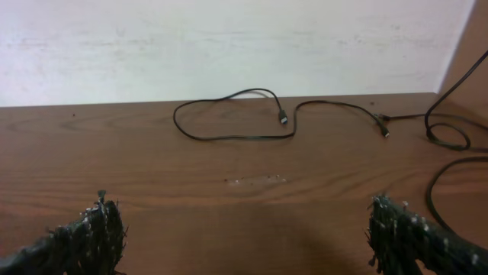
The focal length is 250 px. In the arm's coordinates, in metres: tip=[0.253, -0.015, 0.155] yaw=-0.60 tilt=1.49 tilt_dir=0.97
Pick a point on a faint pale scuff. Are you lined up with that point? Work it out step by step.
Faint pale scuff: at (259, 181)
Spot straight below the gripper: below the picture
Gap right in the picture: about 0.019 m
Gap up in the picture: about 0.214 m
Picture right, in the arm's axes = (cos(yaw), sin(yaw)) = (cos(-0.60), sin(-0.60)) = (0.825, -0.565)
Picture up, in the arm's axes = (-sin(yaw), cos(yaw)) = (0.565, 0.825)
Move = gap right * picture right + gap up * picture up = 0.019 * (0.825, -0.565) + 0.214 * (0.565, 0.825) = (0.137, 0.166) m
Goal = tip + move = (0.253, -0.015) + (0.137, 0.166) = (0.390, 0.151) m
Length of the move = sqrt(0.137^2 + 0.166^2) = 0.215 m
Lined up (within 0.02 m)? 0.215 >= 0.02, so no
